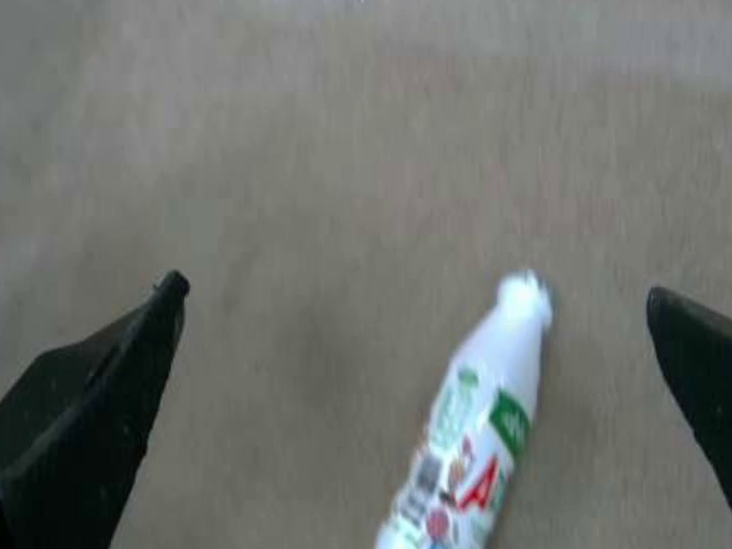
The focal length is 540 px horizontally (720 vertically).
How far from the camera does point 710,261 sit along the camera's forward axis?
0.936ft

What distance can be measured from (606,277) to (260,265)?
20.9 cm

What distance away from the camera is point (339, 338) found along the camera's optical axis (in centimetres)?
32.5

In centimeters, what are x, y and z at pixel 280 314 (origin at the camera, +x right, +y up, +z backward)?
(-5.3, -1.9, -34.2)

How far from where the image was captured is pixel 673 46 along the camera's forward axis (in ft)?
1.10

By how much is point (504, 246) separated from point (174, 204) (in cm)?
23.0

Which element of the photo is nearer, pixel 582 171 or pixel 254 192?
pixel 582 171

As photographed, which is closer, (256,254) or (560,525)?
(560,525)

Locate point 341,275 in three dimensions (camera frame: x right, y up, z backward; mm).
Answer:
(-15, -1, -339)

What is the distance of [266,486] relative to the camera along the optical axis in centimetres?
30.6

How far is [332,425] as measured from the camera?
0.31m

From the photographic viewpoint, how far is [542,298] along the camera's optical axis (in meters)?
0.27

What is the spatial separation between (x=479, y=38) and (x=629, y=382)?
0.20m

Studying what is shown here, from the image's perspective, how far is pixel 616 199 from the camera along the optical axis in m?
0.31

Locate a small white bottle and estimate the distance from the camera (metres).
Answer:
(465, 458), 0.240 metres

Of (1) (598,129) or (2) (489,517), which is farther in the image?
(1) (598,129)

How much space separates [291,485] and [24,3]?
1.472 feet

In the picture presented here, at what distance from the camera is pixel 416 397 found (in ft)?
0.99
